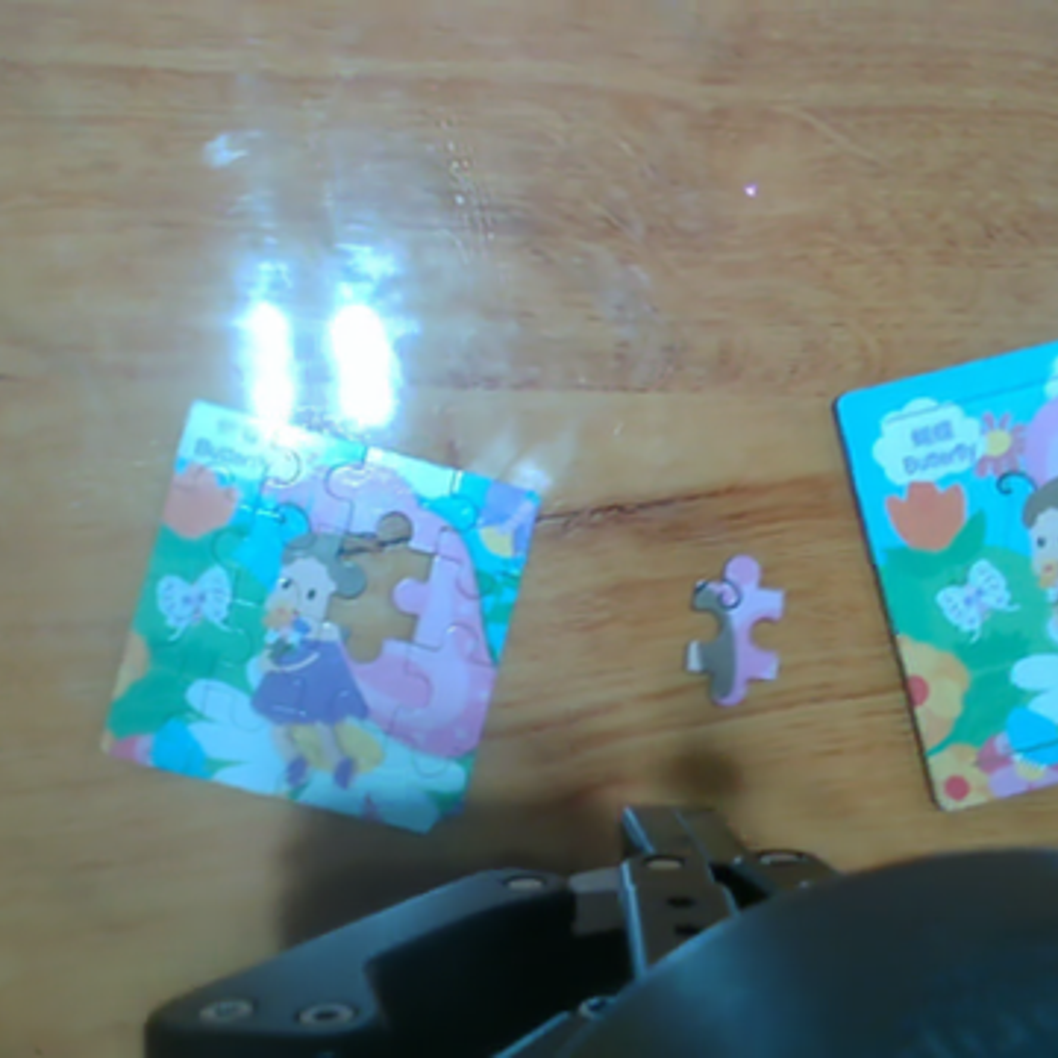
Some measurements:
For a two-finger grasp, how wide is the puzzle seen at x=257, y=709? Report lengths in metres. Reply in plain English.
Around 0.121 meters, I'd say.
distance from camera to the puzzle seen at x=257, y=709? Report lengths in metres. Reply in plain English.
Depth: 0.441 meters.
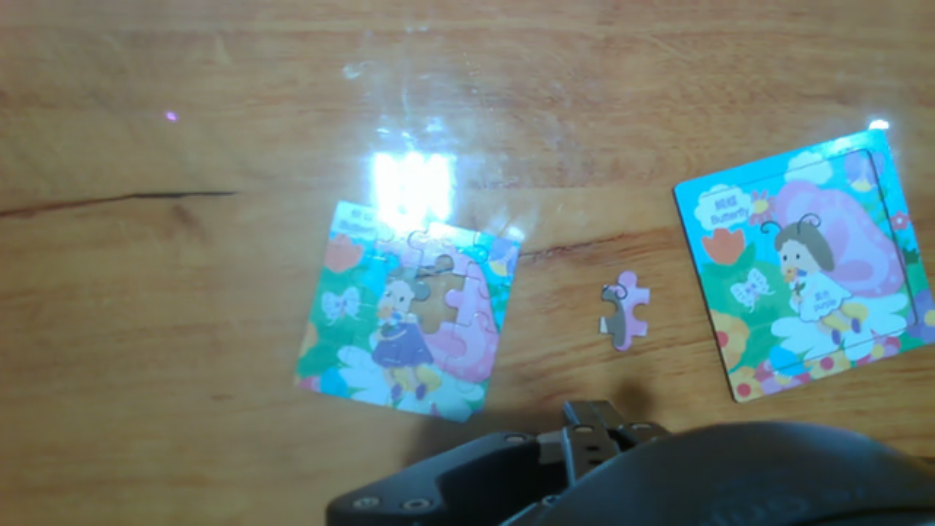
distance from camera to the puzzle seen at x=371, y=360? Report lengths in metres. Reply in plain English.
Depth: 0.419 meters.
